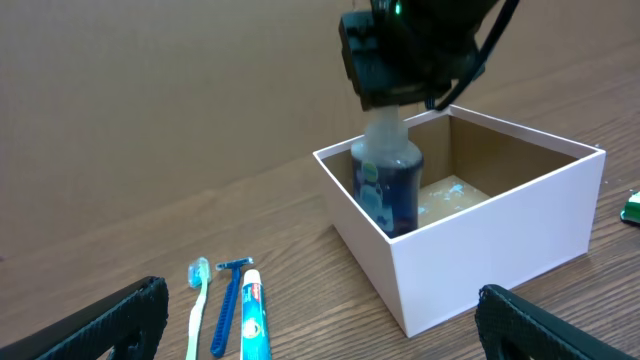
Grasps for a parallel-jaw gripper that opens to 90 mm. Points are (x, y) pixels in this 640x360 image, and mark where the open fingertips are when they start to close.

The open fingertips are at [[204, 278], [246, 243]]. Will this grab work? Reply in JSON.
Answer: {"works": false, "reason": "finger_hits_object"}

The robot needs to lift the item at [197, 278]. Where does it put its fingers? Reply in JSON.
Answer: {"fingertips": [[180, 282], [220, 262]]}

